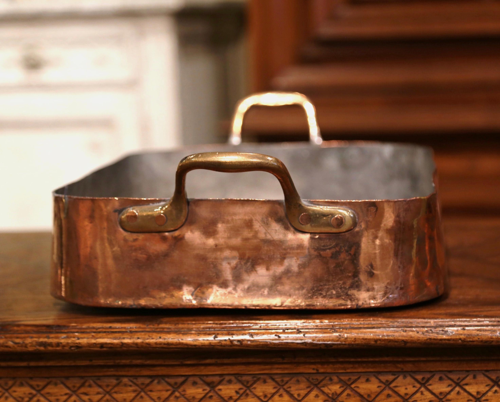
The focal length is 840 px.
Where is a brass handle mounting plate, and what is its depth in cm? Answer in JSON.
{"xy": [236, 164], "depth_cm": 65.1}
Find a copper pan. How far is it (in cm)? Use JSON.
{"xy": [252, 225], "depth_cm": 66.9}
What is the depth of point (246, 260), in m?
0.68
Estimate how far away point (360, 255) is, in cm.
67.4
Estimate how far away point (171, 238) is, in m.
0.68
